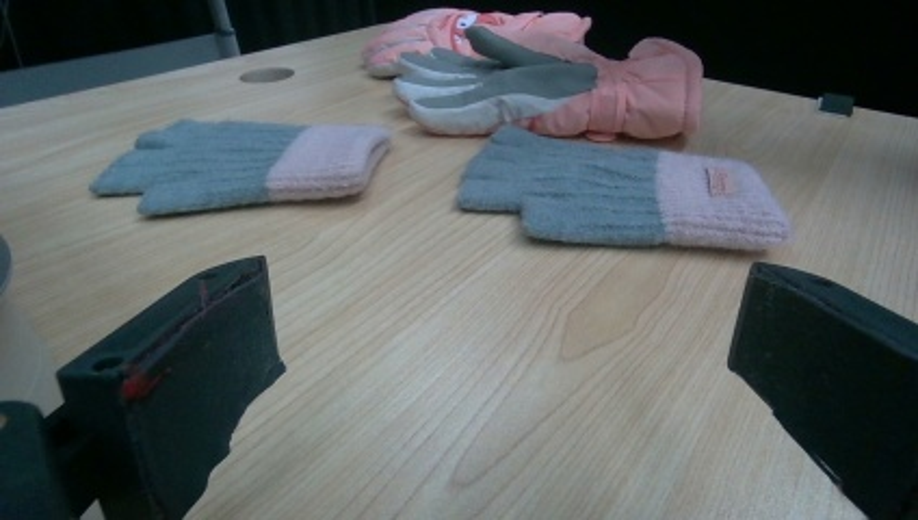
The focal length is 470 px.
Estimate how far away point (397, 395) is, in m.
0.154
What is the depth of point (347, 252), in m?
0.217
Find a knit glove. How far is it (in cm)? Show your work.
Position in the image: (594, 193)
Opposite edges: (464, 173), (787, 222)
Span in pixels = sqrt((787 - 464)^2 + (222 - 173)^2) = 327 px
Real span ≈ 15.4 cm
Distance from the camera = focal length * real span / span in pixels = 470 * 15.4 / 327 = 22.1 cm
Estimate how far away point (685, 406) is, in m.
0.151
